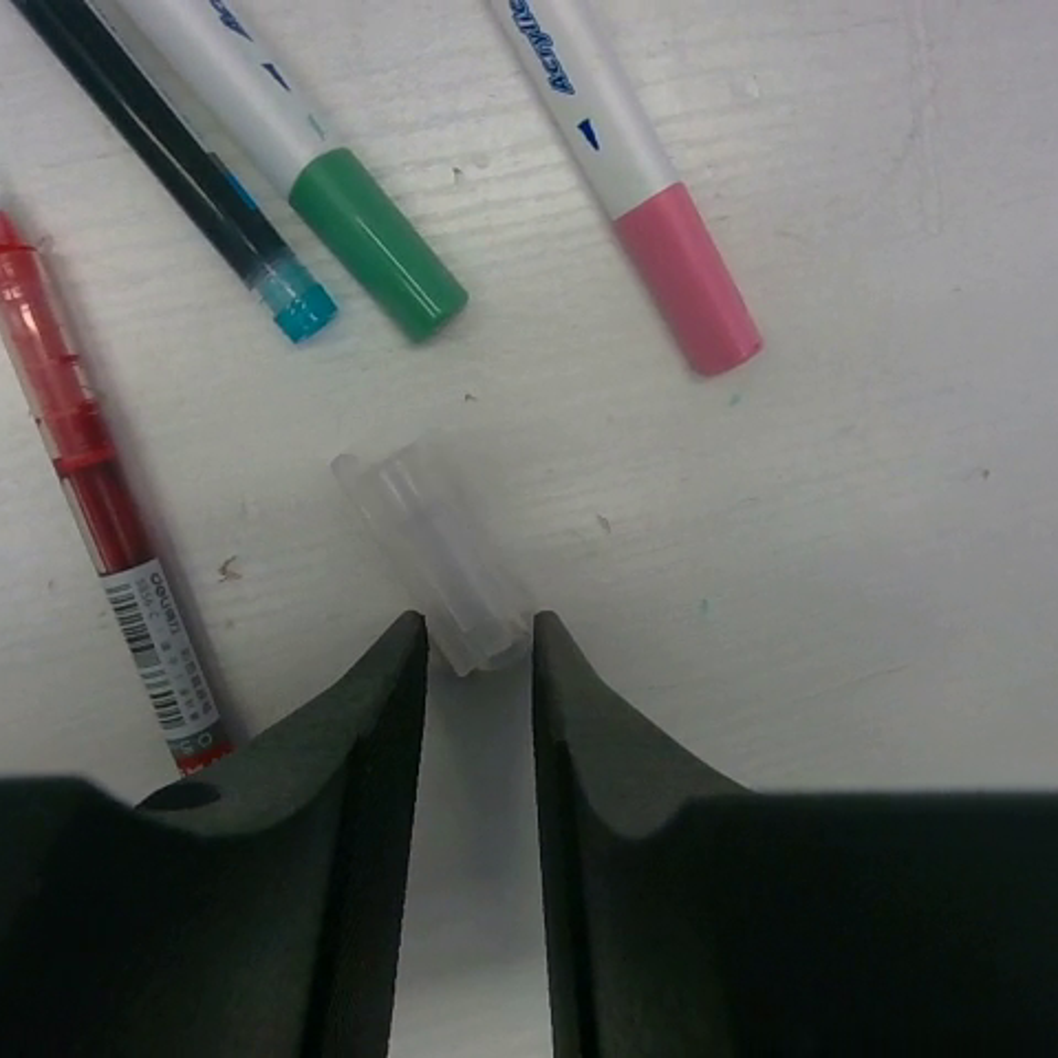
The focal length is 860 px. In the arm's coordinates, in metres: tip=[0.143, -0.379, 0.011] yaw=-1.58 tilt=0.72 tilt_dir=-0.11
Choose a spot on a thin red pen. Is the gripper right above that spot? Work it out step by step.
Thin red pen: at (78, 441)
Going straight down, the gripper lands at: (467, 669)
Offset right in the image ≈ -0.062 m
Offset up in the image ≈ 0.040 m
Image right, in the arm's axes = (cos(yaw), sin(yaw)) = (cos(-1.58), sin(-1.58)) = (-0.009, -1.000)
Image up, in the arm's axes = (-sin(yaw), cos(yaw)) = (1.000, -0.009)
Move = offset right * image right + offset up * image up = -0.062 * (-0.009, -1.000) + 0.040 * (1.000, -0.009) = (0.041, 0.062) m
Target = tip + move = (0.143, -0.379) + (0.041, 0.062) = (0.184, -0.317) m
Distance to move = sqrt(0.041^2 + 0.062^2) = 0.074 m
Lined up (within 0.02 m)? 0.074 >= 0.02, so no
